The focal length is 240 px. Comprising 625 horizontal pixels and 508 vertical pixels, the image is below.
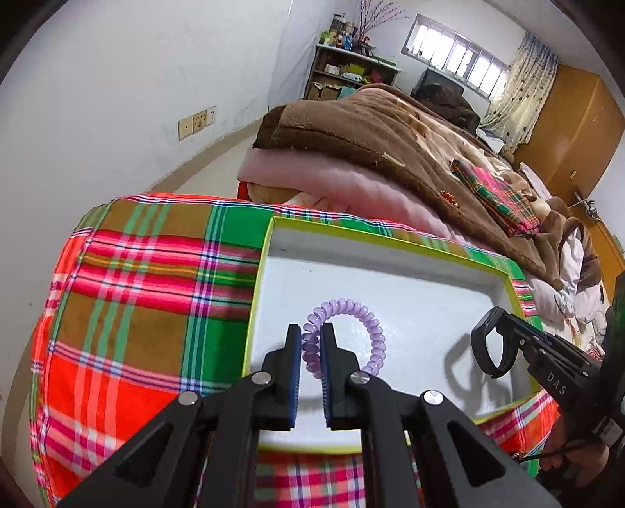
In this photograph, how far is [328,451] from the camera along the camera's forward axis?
0.307ft

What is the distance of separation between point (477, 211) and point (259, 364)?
55.8 cm

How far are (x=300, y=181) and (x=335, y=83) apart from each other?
2004mm

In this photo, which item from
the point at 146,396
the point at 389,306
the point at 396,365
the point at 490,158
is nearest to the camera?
the point at 146,396

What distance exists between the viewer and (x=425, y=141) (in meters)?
0.55

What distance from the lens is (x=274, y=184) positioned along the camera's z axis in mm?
377

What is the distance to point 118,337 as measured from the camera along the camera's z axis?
4.77 inches

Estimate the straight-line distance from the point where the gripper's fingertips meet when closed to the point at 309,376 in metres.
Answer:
0.04

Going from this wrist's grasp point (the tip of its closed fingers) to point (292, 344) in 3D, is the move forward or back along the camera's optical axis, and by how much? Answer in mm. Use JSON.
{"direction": "back", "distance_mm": 30}

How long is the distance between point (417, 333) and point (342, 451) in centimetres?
12.1

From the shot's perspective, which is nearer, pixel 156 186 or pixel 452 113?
pixel 156 186

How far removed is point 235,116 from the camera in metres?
1.08

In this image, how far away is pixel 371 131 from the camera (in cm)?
36.6

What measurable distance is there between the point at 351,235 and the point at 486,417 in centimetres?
21.0

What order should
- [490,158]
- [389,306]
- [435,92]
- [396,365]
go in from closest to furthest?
1. [396,365]
2. [389,306]
3. [490,158]
4. [435,92]

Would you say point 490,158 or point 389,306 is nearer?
point 389,306

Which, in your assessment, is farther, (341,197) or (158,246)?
(341,197)

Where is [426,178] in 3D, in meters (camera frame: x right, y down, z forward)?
(0.219, -0.169, 0.387)

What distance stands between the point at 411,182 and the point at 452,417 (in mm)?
359

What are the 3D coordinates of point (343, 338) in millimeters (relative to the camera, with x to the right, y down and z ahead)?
(25, 49, 167)

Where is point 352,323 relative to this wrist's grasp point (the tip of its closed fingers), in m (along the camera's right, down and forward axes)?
(0.033, 0.006, 0.044)

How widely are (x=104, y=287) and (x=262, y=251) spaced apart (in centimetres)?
13.2

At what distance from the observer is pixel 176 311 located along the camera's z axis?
147 mm

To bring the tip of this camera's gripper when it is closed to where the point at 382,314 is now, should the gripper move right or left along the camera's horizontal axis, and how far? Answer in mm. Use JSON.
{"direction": "right", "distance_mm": 59}

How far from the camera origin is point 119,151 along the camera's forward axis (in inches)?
20.90

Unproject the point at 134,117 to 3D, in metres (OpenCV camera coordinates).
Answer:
(-0.571, -0.495, 0.510)

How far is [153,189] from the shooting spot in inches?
31.04
